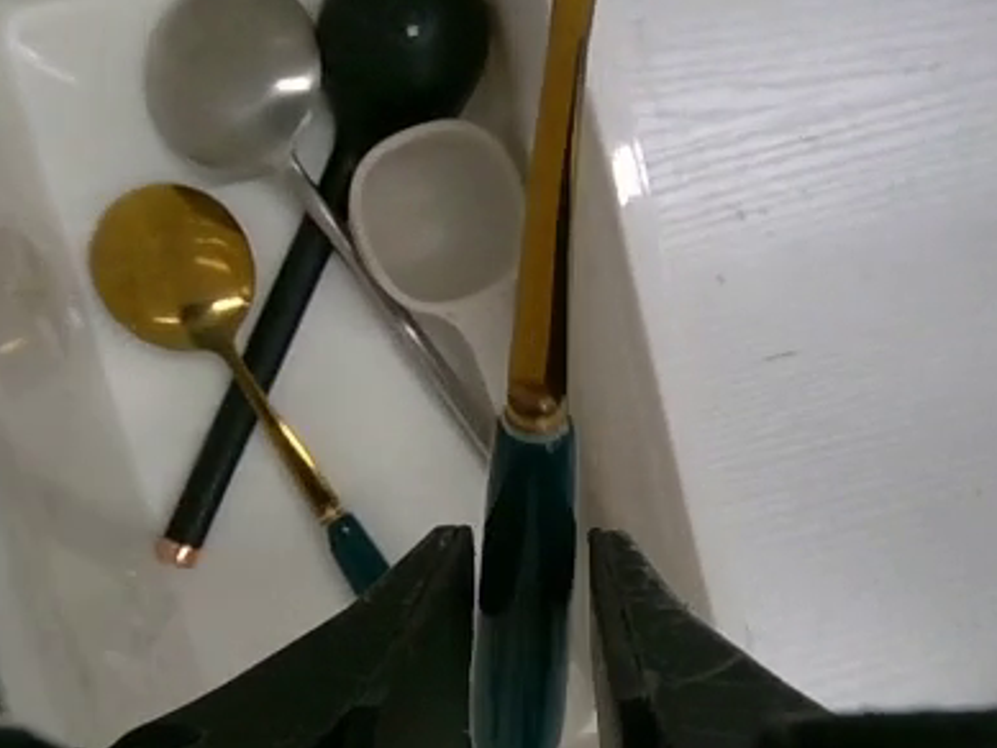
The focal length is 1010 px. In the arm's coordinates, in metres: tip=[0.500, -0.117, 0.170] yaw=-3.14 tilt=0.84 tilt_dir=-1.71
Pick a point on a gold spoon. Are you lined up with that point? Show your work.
Gold spoon: at (173, 260)
Going straight down, the gripper lands at: (524, 548)
Gap right in the picture ~ -0.077 m
Gap up in the picture ~ 0.057 m
Picture right, in the arm's axes = (cos(yaw), sin(yaw)) = (cos(-3.14), sin(-3.14)) = (-1.000, -0.002)
Picture up, in the arm's axes = (-sin(yaw), cos(yaw)) = (0.002, -1.000)
Move = gap right * picture right + gap up * picture up = -0.077 * (-1.000, -0.002) + 0.057 * (0.002, -1.000) = (0.077, -0.057) m
Goal = tip + move = (0.500, -0.117) + (0.077, -0.057) = (0.577, -0.174) m
Length of the move = sqrt(0.077**2 + (-0.057)**2) = 0.096 m
Lined up (within 0.02 m)? 0.096 >= 0.02, so no
